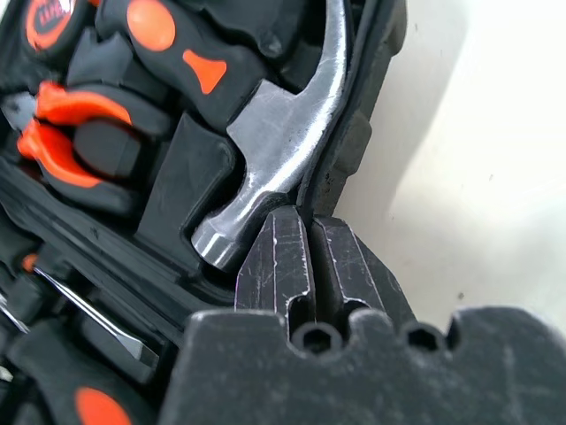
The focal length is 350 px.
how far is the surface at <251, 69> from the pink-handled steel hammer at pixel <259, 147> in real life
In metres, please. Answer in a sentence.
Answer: I can't find the pink-handled steel hammer in this picture.
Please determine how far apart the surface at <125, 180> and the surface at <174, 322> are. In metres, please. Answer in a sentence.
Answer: The surface at <174, 322> lies at a distance from the surface at <125, 180> of about 0.068 metres.
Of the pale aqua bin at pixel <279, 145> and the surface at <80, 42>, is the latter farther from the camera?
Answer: I'd need a view that shows the pale aqua bin, and this one doesn't.
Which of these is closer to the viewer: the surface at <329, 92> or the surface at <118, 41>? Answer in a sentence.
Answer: Looking at the surface at <329, 92> and the surface at <118, 41>, what sits nearer the lens is the surface at <329, 92>.
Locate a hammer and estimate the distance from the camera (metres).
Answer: <283, 150>, 0.106 metres
